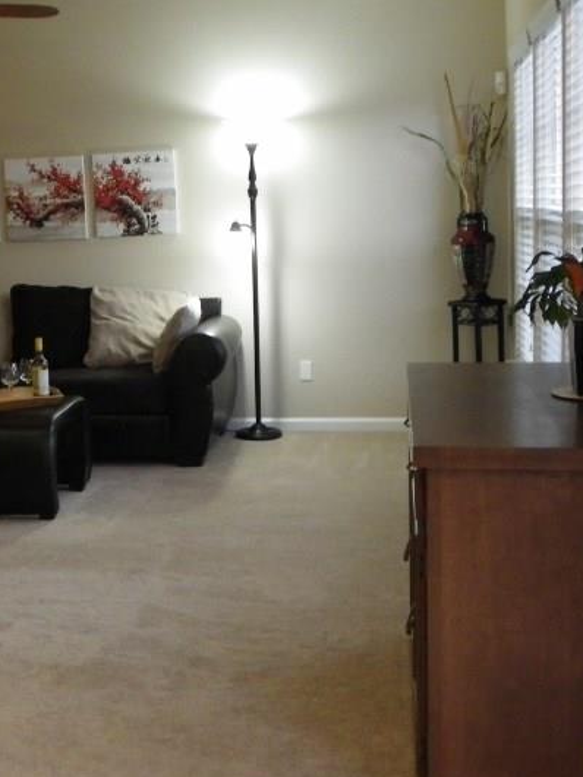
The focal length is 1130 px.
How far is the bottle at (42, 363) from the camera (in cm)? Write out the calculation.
Edge pixels: (36, 336), (42, 397)
Physical size ≈ 29.3 cm
Size in the image = sqrt((42 - 36)^2 + (397 - 336)^2) = 61 px
Distance from the camera = focal length * physical size / size in the image = 1130 * 29.3 / 61 = 542.8 cm
